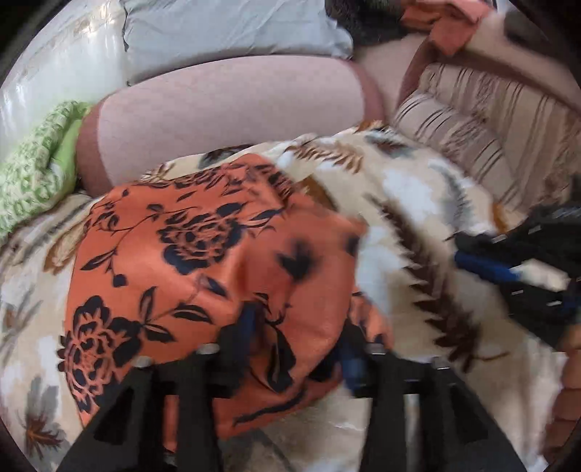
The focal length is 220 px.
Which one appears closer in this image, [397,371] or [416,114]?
[397,371]

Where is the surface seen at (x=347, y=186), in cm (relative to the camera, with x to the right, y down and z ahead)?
(7.3, -7.6, 26.3)

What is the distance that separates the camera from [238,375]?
2.62 inches

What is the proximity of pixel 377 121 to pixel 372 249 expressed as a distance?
17.66 inches

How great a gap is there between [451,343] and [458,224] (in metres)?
0.151

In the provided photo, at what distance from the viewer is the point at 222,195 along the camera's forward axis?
17.9 centimetres

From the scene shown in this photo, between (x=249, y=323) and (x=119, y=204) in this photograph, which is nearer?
(x=249, y=323)

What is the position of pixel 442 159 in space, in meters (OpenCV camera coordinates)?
(0.309, -0.177, 0.341)

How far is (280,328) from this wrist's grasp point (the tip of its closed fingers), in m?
0.030

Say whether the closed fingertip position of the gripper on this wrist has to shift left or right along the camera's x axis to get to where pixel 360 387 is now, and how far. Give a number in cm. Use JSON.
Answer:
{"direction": "right", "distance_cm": 2.6}

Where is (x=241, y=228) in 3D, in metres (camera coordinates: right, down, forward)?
(-0.032, -0.013, 0.148)

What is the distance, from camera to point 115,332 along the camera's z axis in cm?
8.9

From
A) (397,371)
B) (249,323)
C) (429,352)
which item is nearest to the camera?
(397,371)

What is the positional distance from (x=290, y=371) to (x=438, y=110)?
57.8 cm

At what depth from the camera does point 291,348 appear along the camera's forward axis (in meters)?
0.092

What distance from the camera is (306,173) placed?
28.5 cm

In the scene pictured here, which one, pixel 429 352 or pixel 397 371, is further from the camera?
pixel 429 352

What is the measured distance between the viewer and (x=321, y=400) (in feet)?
0.371

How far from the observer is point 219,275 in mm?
121

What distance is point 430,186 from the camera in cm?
26.1

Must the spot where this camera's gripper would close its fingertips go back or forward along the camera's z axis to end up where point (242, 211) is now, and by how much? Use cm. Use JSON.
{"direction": "forward", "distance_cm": 3.1}

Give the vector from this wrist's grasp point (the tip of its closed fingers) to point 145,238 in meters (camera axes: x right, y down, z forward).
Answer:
(-0.104, -0.041, 0.006)

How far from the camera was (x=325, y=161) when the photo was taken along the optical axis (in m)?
0.307

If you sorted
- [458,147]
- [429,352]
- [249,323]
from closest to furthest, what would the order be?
1. [249,323]
2. [429,352]
3. [458,147]

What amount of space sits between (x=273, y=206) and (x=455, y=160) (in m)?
0.426

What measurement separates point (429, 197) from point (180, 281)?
0.288 m

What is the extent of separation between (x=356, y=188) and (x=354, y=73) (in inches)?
15.57
